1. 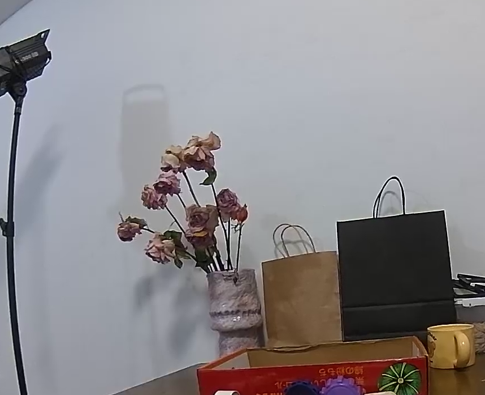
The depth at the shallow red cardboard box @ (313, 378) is 51.1 centimetres.
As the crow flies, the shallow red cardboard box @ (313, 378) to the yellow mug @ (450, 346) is 32.9 centimetres.
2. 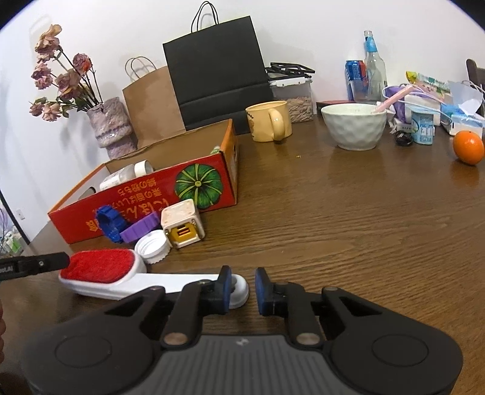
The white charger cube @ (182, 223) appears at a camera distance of 22.2 centimetres.
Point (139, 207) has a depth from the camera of 27.4 centimetres.
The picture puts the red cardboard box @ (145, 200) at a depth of 26.9 centimetres.
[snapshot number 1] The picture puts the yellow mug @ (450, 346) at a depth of 66.8 centimetres.
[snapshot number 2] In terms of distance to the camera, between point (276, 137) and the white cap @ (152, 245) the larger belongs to point (276, 137).
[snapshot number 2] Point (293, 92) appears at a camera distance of 51.4 centimetres.
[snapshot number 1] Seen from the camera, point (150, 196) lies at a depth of 107.0 centimetres.
